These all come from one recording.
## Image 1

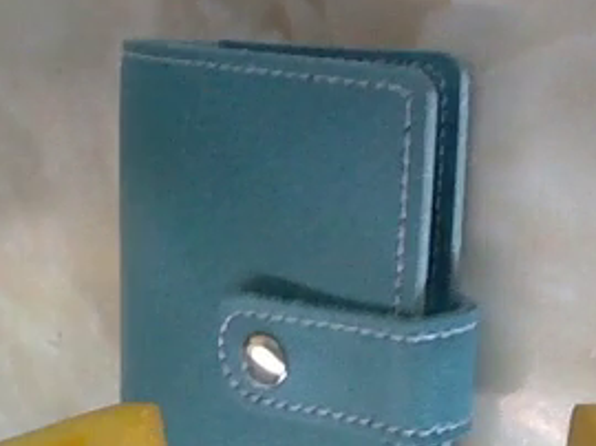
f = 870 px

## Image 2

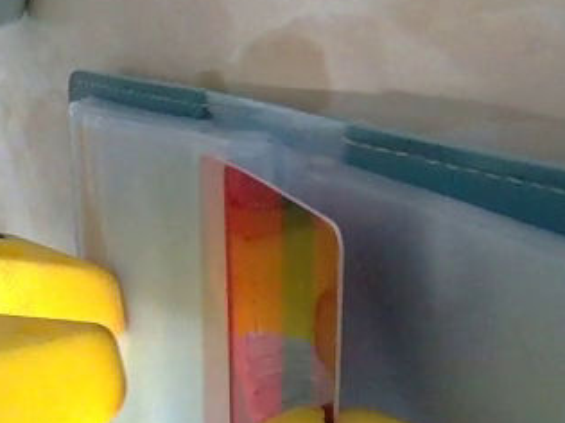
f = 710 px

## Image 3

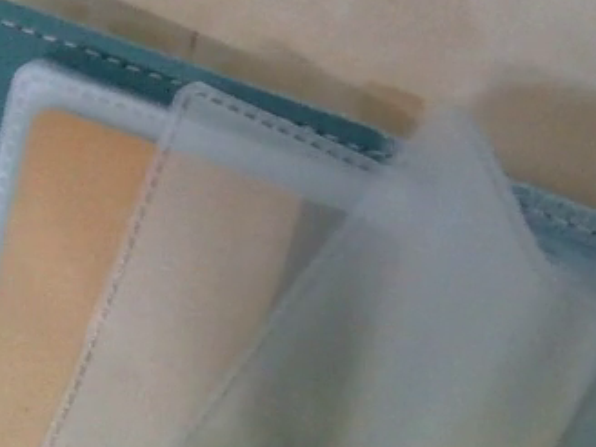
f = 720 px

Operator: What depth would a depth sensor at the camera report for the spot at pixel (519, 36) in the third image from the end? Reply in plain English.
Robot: 140 mm.
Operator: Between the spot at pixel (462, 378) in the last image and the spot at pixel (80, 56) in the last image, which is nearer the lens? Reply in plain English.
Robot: Closer: the spot at pixel (462, 378) in the last image
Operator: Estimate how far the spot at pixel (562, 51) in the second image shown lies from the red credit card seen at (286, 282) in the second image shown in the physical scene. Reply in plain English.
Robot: Around 57 mm.
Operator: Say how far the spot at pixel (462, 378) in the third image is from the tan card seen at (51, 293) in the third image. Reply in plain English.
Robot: approx 62 mm
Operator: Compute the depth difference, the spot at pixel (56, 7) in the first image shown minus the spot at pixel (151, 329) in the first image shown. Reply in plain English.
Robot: It's 30 mm deeper.
